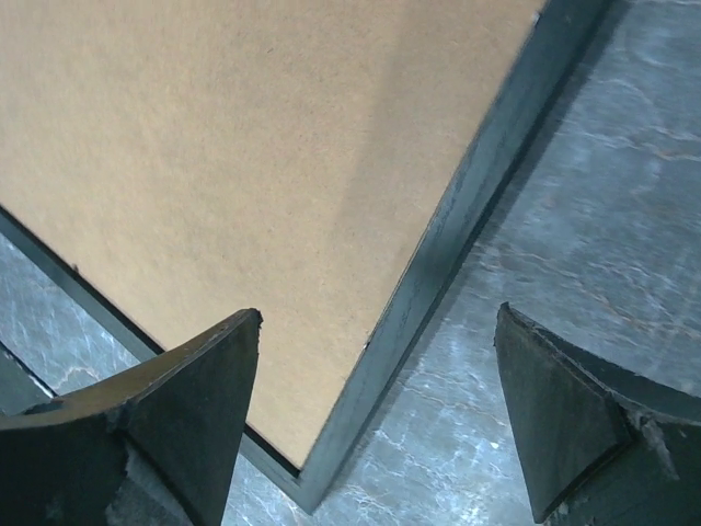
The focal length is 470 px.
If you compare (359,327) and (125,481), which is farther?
(359,327)

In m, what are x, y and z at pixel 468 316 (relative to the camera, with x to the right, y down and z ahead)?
(0.047, 0.021, 0.187)

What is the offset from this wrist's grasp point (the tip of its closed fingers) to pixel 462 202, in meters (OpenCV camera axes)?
(0.034, -0.040, 0.026)

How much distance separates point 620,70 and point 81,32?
0.837ft

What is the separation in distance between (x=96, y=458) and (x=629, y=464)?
2.96 inches

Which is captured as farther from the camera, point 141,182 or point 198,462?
point 141,182

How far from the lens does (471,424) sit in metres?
0.20

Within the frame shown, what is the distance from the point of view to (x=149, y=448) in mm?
81

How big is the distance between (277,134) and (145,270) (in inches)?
4.75

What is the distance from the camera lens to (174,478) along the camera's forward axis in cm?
9.0

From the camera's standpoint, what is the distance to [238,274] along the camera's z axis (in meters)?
0.23

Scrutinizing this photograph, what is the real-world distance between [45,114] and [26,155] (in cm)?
3.6

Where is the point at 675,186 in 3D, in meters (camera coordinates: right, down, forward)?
(0.102, -0.024, 0.141)

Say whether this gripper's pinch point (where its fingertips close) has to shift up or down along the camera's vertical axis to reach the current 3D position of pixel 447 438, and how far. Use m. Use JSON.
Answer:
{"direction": "down", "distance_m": 0.060}

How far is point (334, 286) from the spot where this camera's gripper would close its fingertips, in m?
0.06

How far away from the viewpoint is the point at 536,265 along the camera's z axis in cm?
16.9

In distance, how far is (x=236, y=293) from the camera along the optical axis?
235 millimetres

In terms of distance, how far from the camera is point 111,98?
250 mm

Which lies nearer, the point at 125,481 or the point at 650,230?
the point at 125,481

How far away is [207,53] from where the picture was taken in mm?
212

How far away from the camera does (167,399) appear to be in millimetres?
87

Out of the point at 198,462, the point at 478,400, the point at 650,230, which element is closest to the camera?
the point at 198,462

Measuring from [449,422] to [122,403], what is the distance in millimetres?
156

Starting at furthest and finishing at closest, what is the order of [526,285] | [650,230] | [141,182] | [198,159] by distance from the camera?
1. [141,182]
2. [198,159]
3. [526,285]
4. [650,230]

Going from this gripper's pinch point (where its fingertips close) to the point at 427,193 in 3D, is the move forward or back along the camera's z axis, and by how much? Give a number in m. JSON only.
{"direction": "forward", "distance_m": 0.029}

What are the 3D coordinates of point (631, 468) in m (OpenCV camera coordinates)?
(0.041, 0.030, 0.065)

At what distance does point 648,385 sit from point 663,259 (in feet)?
0.28
